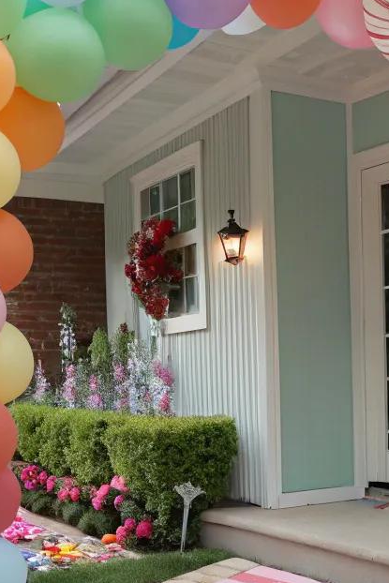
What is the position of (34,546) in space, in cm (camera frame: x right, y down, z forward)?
(-101, 163, 526)

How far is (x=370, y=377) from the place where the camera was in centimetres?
538

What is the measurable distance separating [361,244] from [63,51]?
3.28m

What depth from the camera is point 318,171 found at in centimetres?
548

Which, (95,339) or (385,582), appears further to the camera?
(95,339)

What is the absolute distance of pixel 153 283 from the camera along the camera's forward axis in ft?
21.5

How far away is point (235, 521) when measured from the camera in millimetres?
4753

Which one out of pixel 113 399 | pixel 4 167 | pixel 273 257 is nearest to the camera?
pixel 4 167

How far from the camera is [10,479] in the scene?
255cm

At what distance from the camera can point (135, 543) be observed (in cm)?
509

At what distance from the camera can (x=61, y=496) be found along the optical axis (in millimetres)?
6062

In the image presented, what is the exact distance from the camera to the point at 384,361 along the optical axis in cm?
530

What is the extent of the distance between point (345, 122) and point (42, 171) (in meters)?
3.61

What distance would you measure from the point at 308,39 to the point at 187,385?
8.72 ft

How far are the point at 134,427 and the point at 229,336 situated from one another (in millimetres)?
931

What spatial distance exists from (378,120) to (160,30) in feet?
9.52

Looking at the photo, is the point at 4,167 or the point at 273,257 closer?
the point at 4,167

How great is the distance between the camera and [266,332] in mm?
5168

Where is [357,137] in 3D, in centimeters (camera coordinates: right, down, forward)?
(109, -102, 557)

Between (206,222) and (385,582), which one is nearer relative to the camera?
(385,582)

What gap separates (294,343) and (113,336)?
273cm

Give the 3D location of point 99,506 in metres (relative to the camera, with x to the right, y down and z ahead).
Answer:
(-0.63, 1.45, 5.55)

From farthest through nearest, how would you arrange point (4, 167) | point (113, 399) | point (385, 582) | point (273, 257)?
point (113, 399), point (273, 257), point (385, 582), point (4, 167)
